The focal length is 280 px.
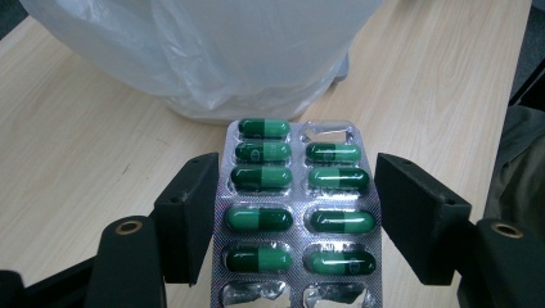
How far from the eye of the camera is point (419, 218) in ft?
0.244

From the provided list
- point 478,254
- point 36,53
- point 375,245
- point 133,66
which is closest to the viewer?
point 478,254

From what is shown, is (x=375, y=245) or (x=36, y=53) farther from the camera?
(x=36, y=53)

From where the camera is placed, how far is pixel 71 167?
0.292 metres

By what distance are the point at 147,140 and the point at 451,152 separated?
0.329 metres

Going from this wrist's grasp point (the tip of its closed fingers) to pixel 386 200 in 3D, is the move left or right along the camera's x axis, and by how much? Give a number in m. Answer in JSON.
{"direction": "right", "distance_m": 0.028}

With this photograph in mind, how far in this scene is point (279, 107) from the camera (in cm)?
25.5

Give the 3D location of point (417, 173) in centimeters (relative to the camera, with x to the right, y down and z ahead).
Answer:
(4.3, 0.6, 8.2)

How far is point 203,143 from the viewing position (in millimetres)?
301

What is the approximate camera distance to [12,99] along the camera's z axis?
0.324m

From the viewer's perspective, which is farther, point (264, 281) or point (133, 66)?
point (133, 66)

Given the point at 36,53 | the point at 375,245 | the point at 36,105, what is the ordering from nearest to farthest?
1. the point at 375,245
2. the point at 36,105
3. the point at 36,53

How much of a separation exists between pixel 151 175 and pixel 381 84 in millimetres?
279

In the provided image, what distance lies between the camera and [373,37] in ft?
1.170

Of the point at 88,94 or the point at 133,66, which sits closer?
the point at 133,66

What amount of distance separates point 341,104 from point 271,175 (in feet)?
0.843

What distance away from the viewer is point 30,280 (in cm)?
25.2

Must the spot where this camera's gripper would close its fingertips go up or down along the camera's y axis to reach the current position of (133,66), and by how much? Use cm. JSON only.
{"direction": "up", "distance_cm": 6.3}

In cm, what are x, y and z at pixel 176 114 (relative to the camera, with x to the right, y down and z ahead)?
(-10.8, -4.5, 31.5)

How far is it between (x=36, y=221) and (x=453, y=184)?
1.371 ft

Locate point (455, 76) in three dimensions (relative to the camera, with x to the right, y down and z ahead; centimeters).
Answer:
(22.0, -9.4, 33.3)

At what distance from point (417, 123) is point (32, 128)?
16.91 inches

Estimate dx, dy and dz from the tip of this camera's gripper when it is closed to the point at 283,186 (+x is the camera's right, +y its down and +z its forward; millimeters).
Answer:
(-6, 2, -29)

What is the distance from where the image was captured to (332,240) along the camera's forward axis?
0.260ft

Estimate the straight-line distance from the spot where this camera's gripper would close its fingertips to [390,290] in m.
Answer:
0.201

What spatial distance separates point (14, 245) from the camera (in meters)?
0.263

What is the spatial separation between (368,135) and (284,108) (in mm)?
107
